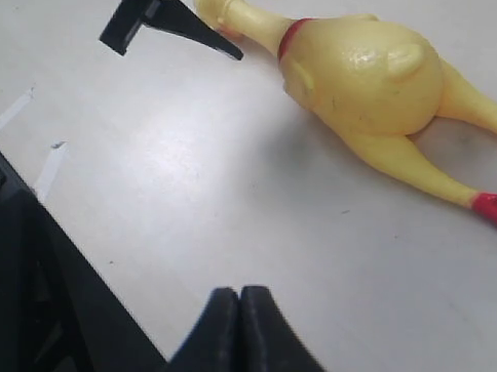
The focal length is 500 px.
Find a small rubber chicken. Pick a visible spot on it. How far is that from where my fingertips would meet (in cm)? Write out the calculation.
Where the fingertips would meet: pixel (237, 322), depth ≈ 12.0 cm
Small rubber chicken: pixel (360, 71), depth ≈ 33.7 cm
Ahead = object depth - fingertip depth = 33.7 - 12.0 = 21.7 cm
Right of the fingertips ≈ 8.1 cm
Down from the fingertips ≈ -11.0 cm
Total distance = √(ahead² + right² + down²) = √(21.7² + 8.1² + (-11.0)²) = 25.6 cm
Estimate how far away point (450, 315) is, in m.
0.310
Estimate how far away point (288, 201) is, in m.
0.392
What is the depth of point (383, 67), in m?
0.328
